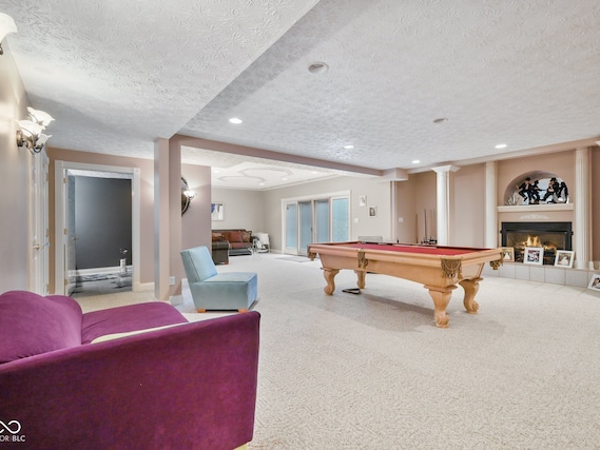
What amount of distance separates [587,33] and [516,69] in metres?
0.48

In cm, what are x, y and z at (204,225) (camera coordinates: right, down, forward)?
(-189, 0, 609)

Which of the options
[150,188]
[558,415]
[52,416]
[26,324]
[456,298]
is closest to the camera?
[52,416]

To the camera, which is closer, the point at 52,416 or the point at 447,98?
the point at 52,416

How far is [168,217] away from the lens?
4.15 meters

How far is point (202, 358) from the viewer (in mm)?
1150

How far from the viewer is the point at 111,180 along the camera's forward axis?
7.13 m

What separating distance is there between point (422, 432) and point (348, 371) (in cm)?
70

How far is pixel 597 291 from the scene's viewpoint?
171 inches

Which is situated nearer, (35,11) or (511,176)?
(35,11)

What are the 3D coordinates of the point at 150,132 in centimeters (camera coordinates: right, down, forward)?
(-179, -112, 373)

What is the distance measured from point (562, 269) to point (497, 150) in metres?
2.30

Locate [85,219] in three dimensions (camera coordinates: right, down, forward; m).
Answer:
(-4.71, -0.12, 6.91)

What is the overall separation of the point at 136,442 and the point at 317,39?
2.34 metres

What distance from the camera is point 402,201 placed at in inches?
294

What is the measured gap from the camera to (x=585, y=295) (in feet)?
13.6

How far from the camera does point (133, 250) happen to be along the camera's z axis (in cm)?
503

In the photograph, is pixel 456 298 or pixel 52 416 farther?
pixel 456 298

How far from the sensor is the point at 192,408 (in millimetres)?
1152

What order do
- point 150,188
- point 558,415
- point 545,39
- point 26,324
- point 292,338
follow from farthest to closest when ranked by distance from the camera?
1. point 150,188
2. point 292,338
3. point 545,39
4. point 558,415
5. point 26,324

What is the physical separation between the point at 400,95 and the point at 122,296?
4723mm

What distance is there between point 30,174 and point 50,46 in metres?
1.57

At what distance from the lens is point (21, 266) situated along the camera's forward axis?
257cm
